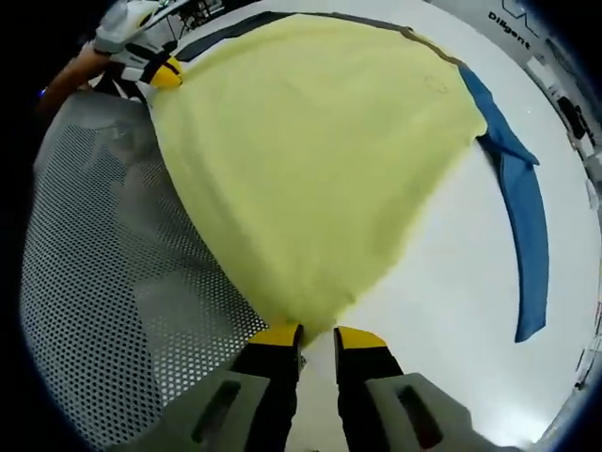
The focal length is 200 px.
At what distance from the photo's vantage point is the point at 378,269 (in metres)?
0.127

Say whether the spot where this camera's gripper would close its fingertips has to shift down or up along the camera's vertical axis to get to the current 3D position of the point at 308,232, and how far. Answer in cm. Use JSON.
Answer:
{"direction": "up", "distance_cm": 5.8}

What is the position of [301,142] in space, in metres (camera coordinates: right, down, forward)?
(-0.009, -0.072, 0.142)

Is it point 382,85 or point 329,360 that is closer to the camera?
point 329,360

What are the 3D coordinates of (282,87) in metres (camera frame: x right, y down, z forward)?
(-0.030, -0.145, 0.152)

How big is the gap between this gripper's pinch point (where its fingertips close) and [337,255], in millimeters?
43

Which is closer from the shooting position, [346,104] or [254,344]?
[254,344]

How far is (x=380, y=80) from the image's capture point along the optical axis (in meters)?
0.149

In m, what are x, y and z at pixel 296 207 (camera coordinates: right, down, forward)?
(-0.011, -0.019, 0.136)

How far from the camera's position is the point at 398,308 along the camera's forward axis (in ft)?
0.405

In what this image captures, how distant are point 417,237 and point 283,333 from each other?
10.9 centimetres

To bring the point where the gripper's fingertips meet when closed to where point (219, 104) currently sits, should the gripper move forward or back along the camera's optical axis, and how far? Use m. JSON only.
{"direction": "forward", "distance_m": 0.027}

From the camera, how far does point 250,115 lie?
14.9 centimetres

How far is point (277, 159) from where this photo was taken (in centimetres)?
14.1

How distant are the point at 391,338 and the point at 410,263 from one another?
0.056 metres

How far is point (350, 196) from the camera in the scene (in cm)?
13.4

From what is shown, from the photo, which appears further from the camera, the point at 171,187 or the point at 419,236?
the point at 171,187

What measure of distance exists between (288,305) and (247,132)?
0.142 metres

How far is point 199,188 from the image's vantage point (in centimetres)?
14.2

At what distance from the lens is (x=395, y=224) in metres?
0.130

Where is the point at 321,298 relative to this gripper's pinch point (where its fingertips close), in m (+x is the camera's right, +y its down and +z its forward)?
(-0.006, -0.014, -0.002)

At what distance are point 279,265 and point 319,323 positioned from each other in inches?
1.87

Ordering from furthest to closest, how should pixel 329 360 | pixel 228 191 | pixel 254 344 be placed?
pixel 228 191 → pixel 329 360 → pixel 254 344

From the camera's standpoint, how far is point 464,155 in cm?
13.7

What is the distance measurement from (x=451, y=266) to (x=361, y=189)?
0.305 feet

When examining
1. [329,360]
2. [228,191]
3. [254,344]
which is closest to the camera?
[254,344]

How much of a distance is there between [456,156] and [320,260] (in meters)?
0.155
